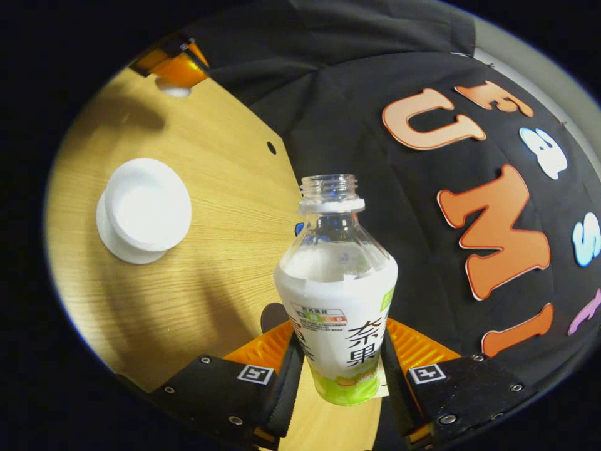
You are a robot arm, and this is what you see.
| pixel column 280, row 267 z distance from camera | 9 cm. |
| pixel column 363, row 344 z distance from camera | 8 cm. |
| pixel column 379, row 201 z distance from camera | 54 cm. |
| pixel column 486, row 230 z distance from camera | 38 cm. |
| pixel column 495, row 262 z distance from camera | 35 cm. |
| pixel column 330, row 102 z distance from camera | 65 cm. |
| pixel column 377, row 341 z-depth | 9 cm. |
